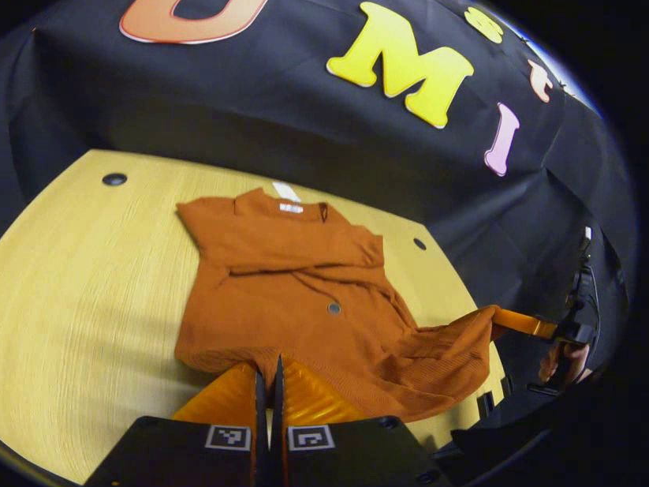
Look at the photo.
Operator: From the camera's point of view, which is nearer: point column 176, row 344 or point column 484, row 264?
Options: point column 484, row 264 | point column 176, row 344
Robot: point column 176, row 344
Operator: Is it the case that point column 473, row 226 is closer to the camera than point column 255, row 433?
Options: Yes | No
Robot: No
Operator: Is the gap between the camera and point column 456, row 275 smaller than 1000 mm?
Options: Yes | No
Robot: Yes
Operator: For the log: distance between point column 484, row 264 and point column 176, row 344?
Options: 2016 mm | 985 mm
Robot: 985 mm
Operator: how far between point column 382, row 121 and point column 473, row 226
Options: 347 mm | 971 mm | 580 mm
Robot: 580 mm
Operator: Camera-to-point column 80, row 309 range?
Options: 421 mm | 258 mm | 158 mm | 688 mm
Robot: 158 mm
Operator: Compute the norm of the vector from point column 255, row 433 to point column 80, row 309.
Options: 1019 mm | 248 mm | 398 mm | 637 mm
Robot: 248 mm
